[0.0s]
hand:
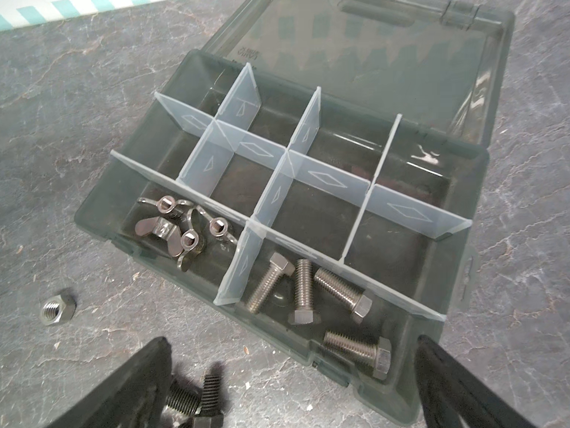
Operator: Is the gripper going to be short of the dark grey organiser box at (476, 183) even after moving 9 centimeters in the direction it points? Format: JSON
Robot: {"value": true}
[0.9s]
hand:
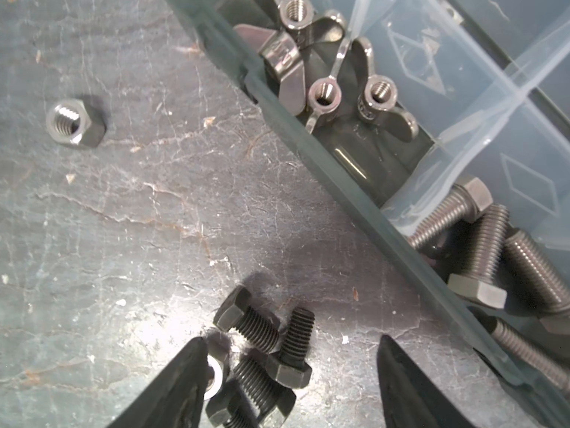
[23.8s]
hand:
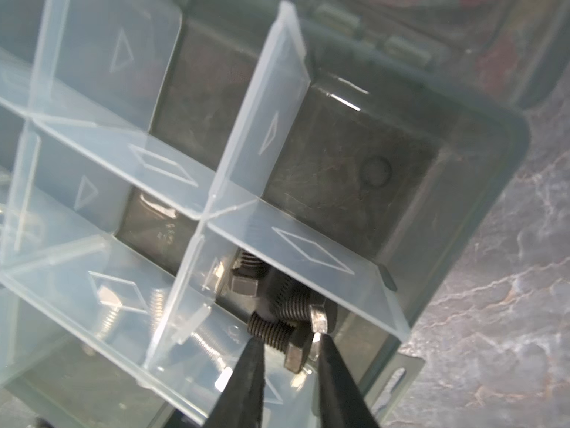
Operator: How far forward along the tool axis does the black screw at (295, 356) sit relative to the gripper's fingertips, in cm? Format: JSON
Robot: {"value_cm": 1.5}
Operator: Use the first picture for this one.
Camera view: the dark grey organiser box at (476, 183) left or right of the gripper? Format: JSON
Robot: {"value": "right"}
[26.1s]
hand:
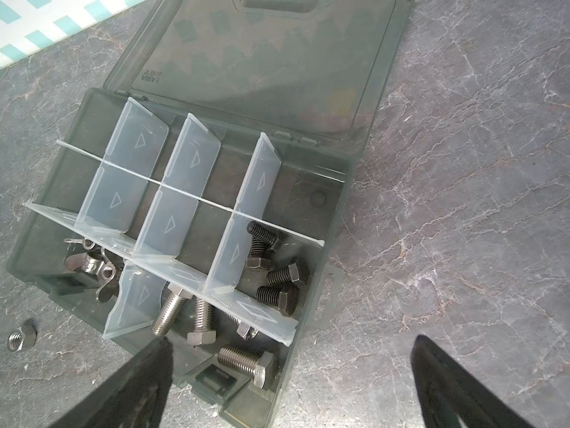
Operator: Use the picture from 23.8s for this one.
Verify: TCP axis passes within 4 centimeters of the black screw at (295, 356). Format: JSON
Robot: {"value": true}
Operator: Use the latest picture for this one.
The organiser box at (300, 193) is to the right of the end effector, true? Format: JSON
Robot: {"value": true}
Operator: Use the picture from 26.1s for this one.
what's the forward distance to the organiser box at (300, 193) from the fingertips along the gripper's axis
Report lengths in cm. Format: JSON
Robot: {"value_cm": 16.0}
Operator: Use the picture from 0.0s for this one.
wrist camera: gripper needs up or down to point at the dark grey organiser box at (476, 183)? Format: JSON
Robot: {"value": "up"}
